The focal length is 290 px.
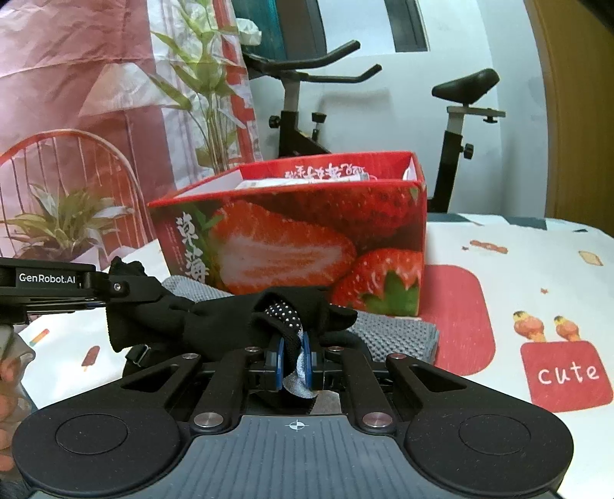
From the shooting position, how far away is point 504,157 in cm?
84.2

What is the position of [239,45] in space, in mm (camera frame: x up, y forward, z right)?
(736, 724, -185)

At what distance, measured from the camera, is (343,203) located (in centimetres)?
22.2

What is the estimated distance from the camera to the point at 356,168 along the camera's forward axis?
409 mm

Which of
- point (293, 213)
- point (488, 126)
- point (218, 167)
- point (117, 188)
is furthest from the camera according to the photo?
point (488, 126)

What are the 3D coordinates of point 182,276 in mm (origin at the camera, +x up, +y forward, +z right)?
(-11, 340, -142)

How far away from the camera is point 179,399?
7.1 centimetres

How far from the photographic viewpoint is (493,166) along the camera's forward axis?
915 millimetres

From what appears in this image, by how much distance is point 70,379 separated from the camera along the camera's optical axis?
22.4 cm

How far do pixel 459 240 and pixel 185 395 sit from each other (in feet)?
1.341

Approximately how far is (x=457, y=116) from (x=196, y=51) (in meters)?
0.795

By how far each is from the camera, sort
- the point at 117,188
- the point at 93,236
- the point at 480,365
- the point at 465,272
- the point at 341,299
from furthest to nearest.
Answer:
the point at 117,188 → the point at 93,236 → the point at 465,272 → the point at 341,299 → the point at 480,365

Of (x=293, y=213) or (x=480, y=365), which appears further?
(x=293, y=213)

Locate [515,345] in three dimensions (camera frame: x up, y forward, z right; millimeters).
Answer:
(-66, 183, 187)

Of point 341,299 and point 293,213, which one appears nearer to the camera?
point 293,213

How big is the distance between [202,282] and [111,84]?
19.32 inches

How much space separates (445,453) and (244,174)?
0.497 metres

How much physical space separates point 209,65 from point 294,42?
31.70 inches

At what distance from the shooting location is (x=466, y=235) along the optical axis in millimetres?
383

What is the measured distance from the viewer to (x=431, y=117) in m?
0.939

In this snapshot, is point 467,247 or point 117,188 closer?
point 467,247

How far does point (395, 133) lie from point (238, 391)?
1.203m

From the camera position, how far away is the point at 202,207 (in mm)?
274
